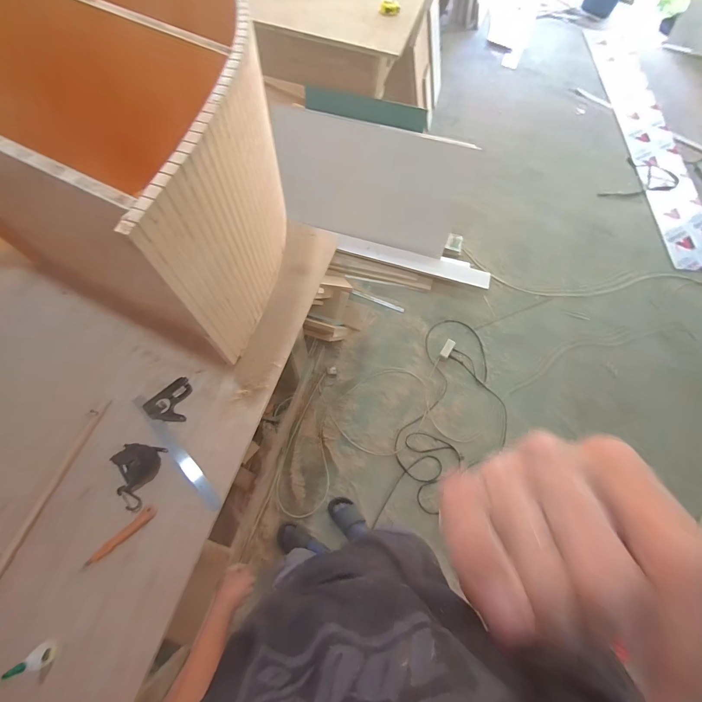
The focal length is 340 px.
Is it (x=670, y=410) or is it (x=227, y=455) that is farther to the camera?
(x=670, y=410)

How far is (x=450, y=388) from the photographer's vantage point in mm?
1652

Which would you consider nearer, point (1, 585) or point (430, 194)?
point (1, 585)

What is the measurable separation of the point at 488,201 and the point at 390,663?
2433mm

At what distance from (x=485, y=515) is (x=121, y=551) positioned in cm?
79.0

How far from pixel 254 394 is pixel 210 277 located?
300 millimetres

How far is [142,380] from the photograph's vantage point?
77.2 centimetres

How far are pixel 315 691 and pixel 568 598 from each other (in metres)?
0.288

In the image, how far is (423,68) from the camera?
1957 mm

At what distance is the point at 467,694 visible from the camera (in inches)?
9.60

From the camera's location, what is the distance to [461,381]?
165.7 cm

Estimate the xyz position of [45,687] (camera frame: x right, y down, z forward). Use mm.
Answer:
(-508, 559, 561)

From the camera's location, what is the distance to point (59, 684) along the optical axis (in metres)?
0.564

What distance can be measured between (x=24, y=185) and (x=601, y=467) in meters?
1.045

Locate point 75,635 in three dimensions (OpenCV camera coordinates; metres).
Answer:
(-0.488, 0.504, 0.597)

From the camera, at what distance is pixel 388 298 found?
70.24 inches

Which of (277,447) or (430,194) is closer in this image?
(277,447)

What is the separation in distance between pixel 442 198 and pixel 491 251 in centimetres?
48.5

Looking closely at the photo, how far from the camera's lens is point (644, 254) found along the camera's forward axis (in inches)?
75.44

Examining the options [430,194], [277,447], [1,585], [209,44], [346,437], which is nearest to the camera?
[209,44]

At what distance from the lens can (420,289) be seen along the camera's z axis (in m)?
1.833

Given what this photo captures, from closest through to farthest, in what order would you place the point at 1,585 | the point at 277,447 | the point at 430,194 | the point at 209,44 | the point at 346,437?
the point at 209,44 < the point at 1,585 < the point at 277,447 < the point at 346,437 < the point at 430,194

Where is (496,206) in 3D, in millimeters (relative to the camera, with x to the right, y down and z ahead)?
(942, -939, 2188)
